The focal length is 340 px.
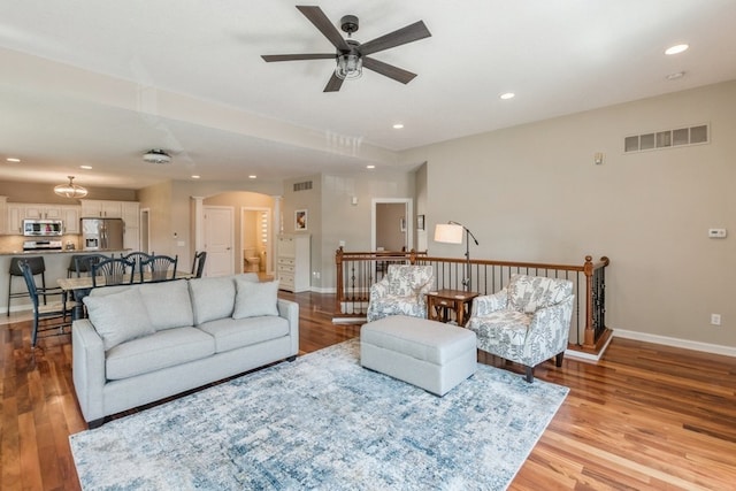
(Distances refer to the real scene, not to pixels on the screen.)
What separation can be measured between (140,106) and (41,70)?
779mm

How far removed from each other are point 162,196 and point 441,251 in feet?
23.4

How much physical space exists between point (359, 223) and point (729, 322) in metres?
5.93

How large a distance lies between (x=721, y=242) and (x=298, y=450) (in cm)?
491

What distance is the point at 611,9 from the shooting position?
254cm

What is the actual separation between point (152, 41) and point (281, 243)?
5.57 meters

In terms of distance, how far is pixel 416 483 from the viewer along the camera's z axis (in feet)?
6.29

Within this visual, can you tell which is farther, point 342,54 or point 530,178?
point 530,178

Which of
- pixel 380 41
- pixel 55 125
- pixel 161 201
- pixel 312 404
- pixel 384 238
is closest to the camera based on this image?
pixel 380 41

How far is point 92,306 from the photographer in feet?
9.08

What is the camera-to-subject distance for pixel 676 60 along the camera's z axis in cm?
331

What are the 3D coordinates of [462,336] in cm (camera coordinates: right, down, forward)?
(87, 84, 318)

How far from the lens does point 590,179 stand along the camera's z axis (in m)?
4.66

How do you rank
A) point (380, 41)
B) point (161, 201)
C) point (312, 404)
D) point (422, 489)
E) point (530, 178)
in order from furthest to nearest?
point (161, 201) → point (530, 178) → point (312, 404) → point (380, 41) → point (422, 489)

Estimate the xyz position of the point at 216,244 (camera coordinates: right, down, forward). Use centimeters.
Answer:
(-425, -3, 970)

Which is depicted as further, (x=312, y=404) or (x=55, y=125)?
(x=55, y=125)

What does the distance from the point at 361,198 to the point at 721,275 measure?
229 inches

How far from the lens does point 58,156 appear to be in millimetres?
5805

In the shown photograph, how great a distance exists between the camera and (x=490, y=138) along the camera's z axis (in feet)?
18.2

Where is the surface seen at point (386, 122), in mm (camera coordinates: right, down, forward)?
(277, -1793, 5027)

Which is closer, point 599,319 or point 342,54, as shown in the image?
point 342,54

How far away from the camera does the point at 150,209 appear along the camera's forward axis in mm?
9430

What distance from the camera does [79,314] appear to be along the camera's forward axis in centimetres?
432
